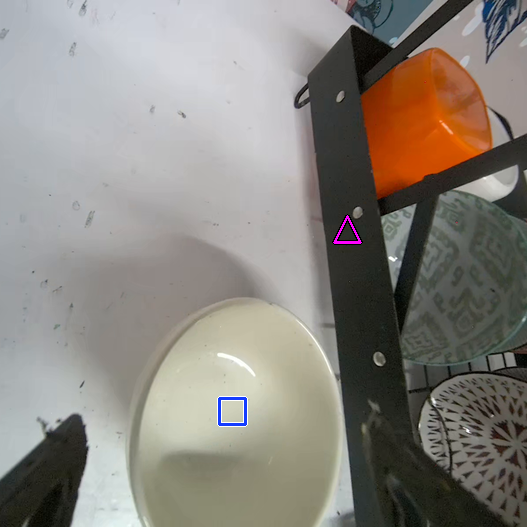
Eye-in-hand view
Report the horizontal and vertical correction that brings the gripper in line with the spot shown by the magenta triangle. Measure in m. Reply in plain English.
Adjust 0.096 metres right and 0.005 metres up.

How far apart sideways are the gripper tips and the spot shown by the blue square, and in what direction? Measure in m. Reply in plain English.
My estimate is 0.008 metres right.

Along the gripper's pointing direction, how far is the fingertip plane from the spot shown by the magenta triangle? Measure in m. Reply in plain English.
About 0.147 metres along the axis.

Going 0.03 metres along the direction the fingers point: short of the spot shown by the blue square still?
yes

